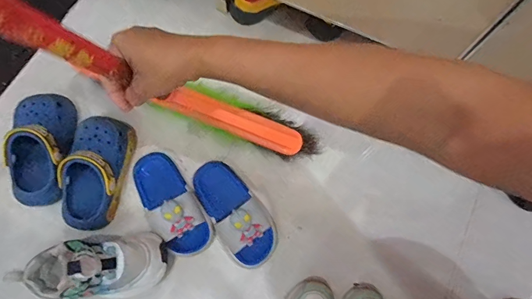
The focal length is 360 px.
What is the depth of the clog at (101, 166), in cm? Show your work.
Edge pixels: (109, 117), (76, 229)
Real size ≈ 18.0 cm
Apparent size = sqrt((109 - 76)^2 + (229 - 117)^2) = 117 px
Depth = focal length * real size / apparent size = 360 * 18.0 / 117 = 55.4 cm
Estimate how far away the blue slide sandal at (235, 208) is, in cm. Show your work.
Edge pixels: (204, 163), (266, 260)
Real size ≈ 17.4 cm
Apparent size = sqrt((266 - 204)^2 + (260 - 163)^2) = 115 px
Depth = focal length * real size / apparent size = 360 * 17.4 / 115 = 54.5 cm
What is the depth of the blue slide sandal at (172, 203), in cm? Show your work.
Edge pixels: (141, 157), (197, 253)
Real size ≈ 17.0 cm
Apparent size = sqrt((197 - 141)^2 + (253 - 157)^2) = 111 px
Depth = focal length * real size / apparent size = 360 * 17.0 / 111 = 55.1 cm
